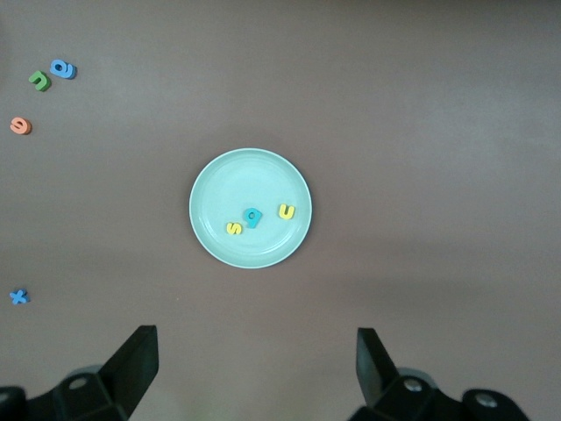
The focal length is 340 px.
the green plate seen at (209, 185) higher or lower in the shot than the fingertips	higher
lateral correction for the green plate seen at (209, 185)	left 4 in
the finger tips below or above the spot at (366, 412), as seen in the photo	above
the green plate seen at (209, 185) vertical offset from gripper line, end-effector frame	up 2 in
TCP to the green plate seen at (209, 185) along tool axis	16 in
